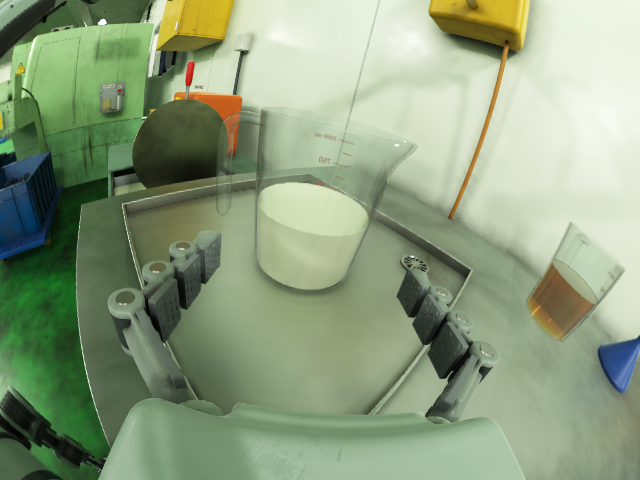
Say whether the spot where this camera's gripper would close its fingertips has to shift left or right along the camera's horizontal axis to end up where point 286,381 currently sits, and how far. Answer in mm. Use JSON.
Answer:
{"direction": "left", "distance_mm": 19}

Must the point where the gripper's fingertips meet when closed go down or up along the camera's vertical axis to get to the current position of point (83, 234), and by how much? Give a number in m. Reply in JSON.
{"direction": "up", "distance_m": 0.024}

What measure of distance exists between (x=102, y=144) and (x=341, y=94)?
2683 mm

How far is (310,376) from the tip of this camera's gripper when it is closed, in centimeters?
7.8

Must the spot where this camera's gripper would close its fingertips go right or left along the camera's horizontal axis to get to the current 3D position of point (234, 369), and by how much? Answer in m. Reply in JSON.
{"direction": "left", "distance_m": 0.054}

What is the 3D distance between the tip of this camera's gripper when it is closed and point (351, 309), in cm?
8.8

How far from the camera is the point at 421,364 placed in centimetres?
18.0

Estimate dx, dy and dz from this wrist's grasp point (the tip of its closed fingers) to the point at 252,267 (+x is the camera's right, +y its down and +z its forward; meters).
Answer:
(-0.063, 0.010, 0.086)

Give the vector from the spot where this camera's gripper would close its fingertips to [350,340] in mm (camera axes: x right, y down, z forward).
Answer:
(28, 64, 38)

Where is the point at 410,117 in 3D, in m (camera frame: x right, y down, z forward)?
(0.220, -0.297, 0.522)

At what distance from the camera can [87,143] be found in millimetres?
1610

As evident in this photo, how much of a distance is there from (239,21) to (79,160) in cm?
226.7

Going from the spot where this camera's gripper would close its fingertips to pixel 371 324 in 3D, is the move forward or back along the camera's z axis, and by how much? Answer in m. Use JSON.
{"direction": "forward", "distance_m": 0.057}

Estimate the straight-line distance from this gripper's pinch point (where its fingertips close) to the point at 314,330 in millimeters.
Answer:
69

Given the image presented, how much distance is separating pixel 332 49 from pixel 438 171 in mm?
496

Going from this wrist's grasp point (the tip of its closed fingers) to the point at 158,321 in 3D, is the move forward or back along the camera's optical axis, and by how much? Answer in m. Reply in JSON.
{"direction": "back", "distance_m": 0.074}

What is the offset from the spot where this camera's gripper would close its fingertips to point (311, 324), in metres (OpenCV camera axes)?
(-0.004, 0.052, 0.045)

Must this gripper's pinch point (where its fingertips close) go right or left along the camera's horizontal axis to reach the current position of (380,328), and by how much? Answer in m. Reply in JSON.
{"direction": "right", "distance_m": 0.057}

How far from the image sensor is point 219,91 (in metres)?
1.133

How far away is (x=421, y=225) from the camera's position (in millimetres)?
430
